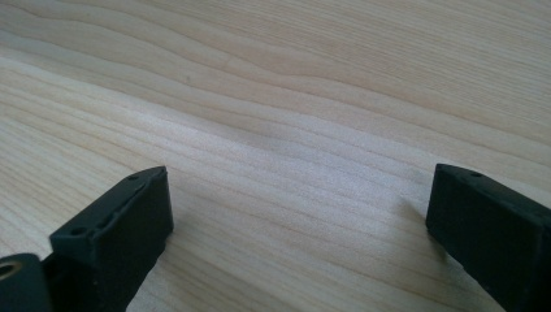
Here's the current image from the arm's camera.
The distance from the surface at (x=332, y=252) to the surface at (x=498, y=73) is 11.7 cm.
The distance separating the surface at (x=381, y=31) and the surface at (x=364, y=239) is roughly 10.6 cm.
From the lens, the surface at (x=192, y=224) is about 9.9 cm away.
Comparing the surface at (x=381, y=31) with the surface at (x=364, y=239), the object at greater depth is the surface at (x=381, y=31).
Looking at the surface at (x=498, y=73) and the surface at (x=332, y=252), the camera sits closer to the surface at (x=332, y=252).
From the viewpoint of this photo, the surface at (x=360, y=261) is 9.4 cm away.
